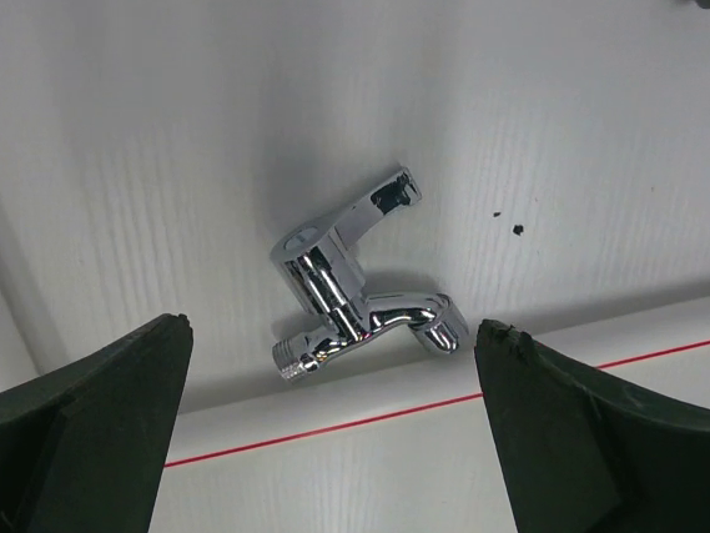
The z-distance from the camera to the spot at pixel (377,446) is 10 in.
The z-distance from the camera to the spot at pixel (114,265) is 8 in.
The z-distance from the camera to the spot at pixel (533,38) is 8 in.
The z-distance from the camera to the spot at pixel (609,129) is 8 in.
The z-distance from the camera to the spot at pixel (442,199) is 8 in.
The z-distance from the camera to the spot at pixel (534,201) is 9 in.
